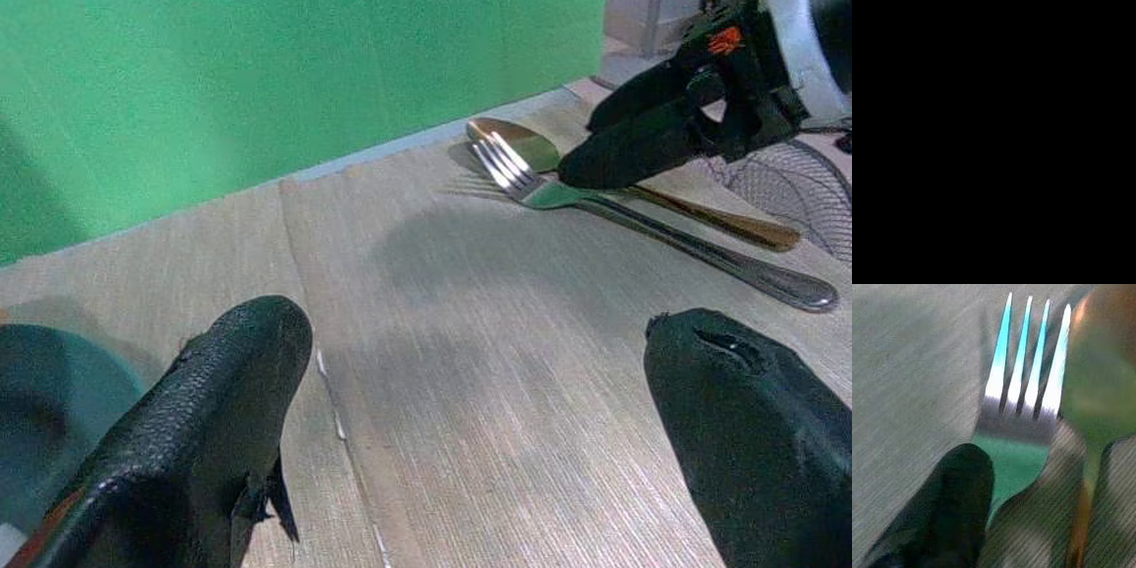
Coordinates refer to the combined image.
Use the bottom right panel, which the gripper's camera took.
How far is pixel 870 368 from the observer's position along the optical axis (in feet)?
0.480

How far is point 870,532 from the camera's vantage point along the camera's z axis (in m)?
0.121

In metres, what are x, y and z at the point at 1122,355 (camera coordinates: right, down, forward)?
(0.043, -0.024, 0.128)

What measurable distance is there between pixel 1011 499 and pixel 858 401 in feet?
0.204

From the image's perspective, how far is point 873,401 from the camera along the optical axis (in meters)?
0.140

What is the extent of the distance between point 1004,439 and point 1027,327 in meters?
0.044

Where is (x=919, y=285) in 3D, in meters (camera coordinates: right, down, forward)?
(-0.029, -0.056, 0.163)

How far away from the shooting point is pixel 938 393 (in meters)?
0.138

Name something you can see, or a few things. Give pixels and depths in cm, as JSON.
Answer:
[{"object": "fork", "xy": [1013, 451], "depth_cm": 12.1}]

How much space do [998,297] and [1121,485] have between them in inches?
3.40

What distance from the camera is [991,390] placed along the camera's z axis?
13.2 cm

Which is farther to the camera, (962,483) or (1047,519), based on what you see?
(1047,519)

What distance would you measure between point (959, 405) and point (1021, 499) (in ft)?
0.128

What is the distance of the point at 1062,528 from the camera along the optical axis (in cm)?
11.3

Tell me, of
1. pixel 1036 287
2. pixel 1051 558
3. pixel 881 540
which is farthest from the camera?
pixel 1036 287

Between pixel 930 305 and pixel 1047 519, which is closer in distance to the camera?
pixel 1047 519

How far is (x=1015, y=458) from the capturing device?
0.393 feet

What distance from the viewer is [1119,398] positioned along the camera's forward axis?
12.4 cm
